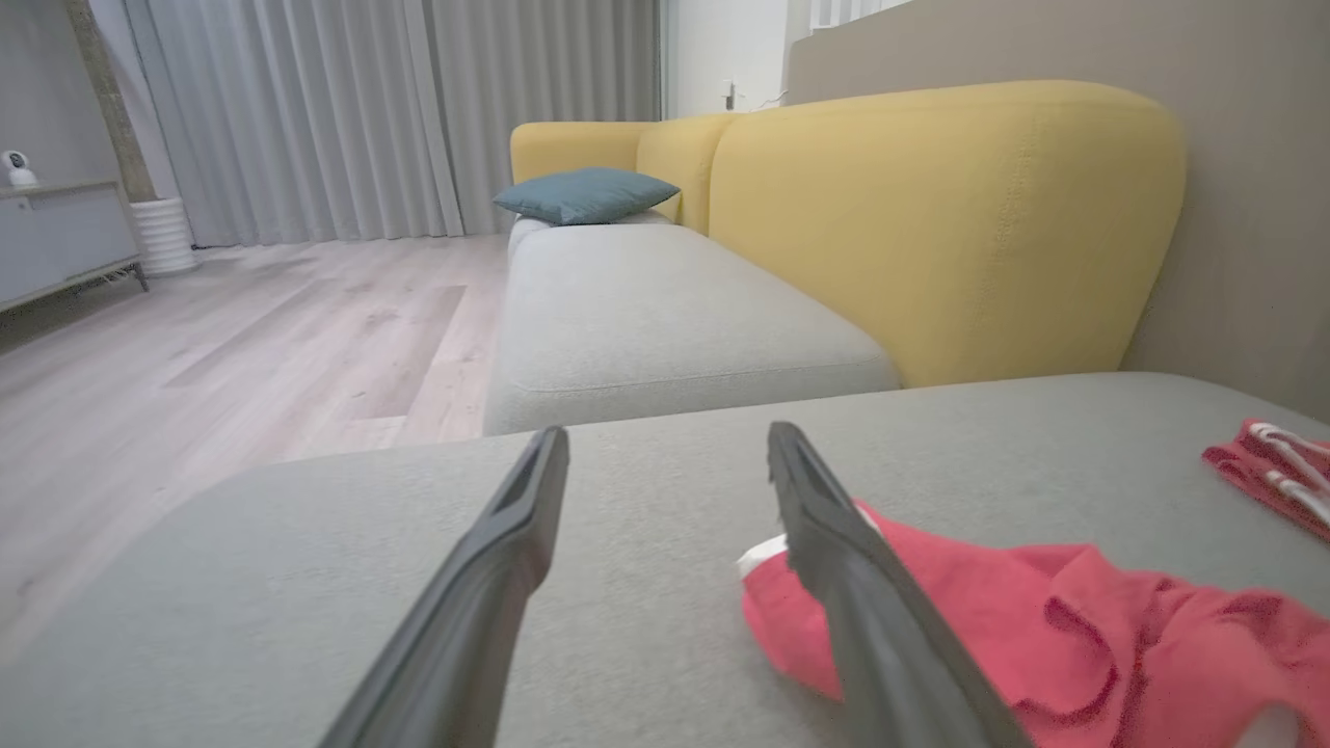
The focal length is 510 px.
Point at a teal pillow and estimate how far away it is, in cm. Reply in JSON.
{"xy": [588, 195], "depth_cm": 162.1}
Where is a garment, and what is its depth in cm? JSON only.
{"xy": [1134, 658], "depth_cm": 17.0}
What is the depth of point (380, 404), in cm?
128.4
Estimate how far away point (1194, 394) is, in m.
0.525
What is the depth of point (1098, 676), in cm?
17.6
